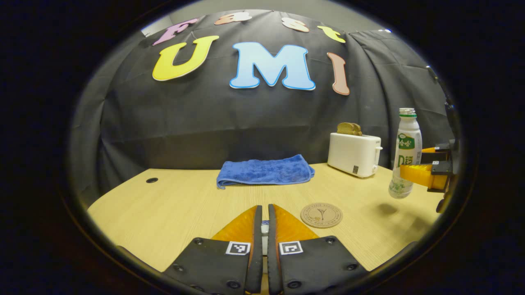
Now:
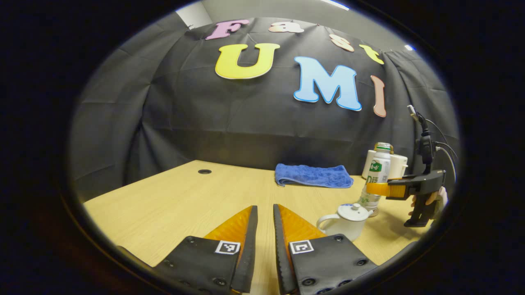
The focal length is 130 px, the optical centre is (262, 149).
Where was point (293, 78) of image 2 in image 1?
[231, 66]
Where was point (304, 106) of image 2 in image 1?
[244, 94]
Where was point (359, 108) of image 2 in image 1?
[312, 87]
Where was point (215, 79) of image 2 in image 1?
[152, 83]
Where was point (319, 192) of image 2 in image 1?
[265, 193]
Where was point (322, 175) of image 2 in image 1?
[272, 170]
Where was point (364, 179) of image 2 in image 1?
[332, 168]
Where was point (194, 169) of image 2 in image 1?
[143, 179]
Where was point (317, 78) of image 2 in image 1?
[258, 61]
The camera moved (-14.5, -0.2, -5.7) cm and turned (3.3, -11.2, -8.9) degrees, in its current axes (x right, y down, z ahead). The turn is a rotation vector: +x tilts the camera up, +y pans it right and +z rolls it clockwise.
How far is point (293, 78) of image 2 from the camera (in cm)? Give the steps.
Match in image 1: (231, 66)
Lens distortion: too large to triangulate
Depth by eye ≈ 56.2 cm
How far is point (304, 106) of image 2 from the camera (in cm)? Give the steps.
Match in image 1: (244, 94)
Lens distortion: too large to triangulate
Depth by eye ≈ 57.5 cm
